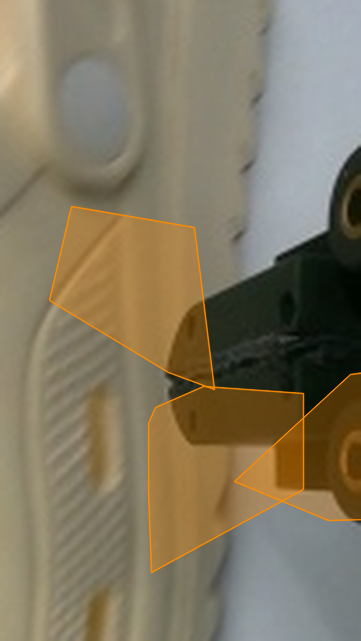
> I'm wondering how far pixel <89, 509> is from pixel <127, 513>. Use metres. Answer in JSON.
{"value_m": 0.010}
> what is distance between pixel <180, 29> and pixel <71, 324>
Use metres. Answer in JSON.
{"value_m": 0.065}
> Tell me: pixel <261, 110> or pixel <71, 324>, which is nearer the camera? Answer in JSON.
{"value": "pixel <71, 324>"}
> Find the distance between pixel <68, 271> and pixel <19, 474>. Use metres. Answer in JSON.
{"value_m": 0.034}
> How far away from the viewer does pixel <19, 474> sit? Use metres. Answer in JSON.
{"value_m": 0.119}
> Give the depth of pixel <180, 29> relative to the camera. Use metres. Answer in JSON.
{"value_m": 0.156}
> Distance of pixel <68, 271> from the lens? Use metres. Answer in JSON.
{"value_m": 0.127}
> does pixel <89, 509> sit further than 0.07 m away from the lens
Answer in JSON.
{"value": true}
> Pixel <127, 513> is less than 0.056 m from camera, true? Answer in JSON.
{"value": false}
